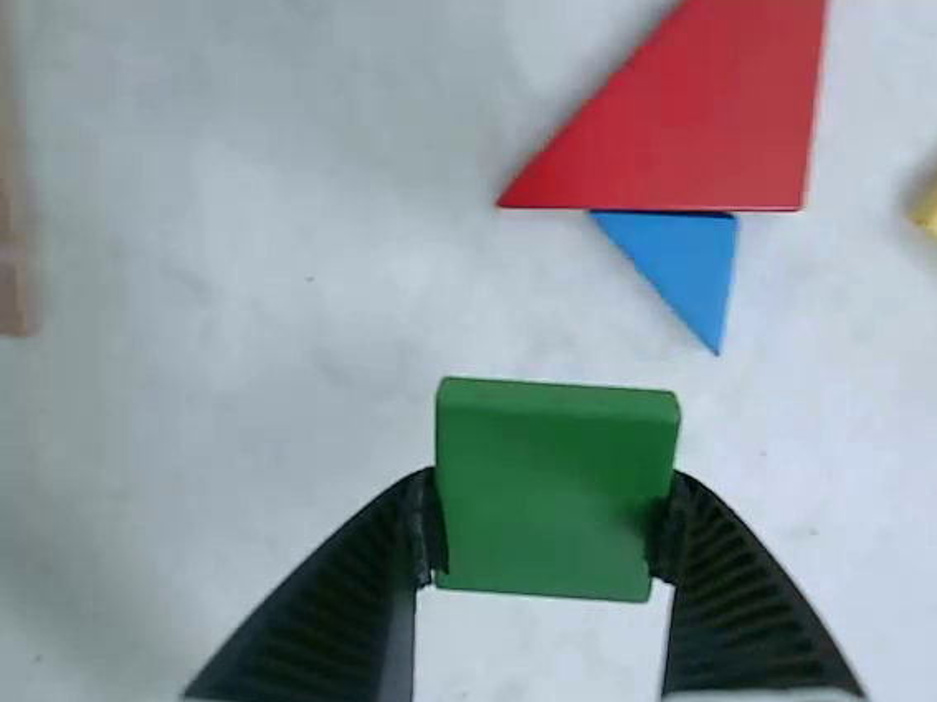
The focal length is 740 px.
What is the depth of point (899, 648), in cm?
23.9
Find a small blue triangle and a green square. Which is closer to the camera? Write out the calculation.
Small blue triangle: at (681, 268), depth ~ 17.2 cm
Green square: at (556, 488), depth ~ 12.4 cm
Depths: 12.4 < 17.2
Closer to the camera: green square
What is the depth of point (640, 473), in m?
0.122
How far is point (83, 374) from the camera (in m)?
0.207
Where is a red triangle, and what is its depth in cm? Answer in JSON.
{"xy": [704, 109], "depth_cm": 15.9}
